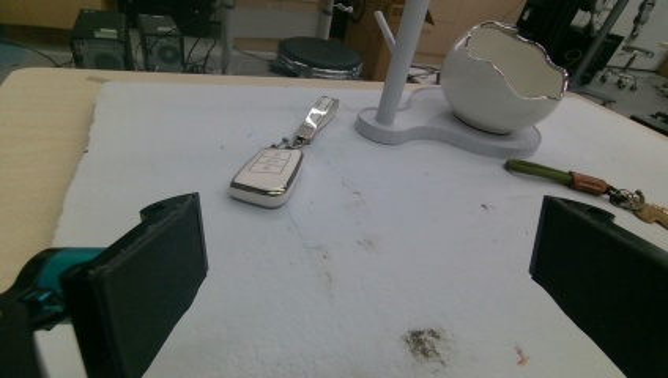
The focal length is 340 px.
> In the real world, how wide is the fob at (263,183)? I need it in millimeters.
About 39 millimeters across.
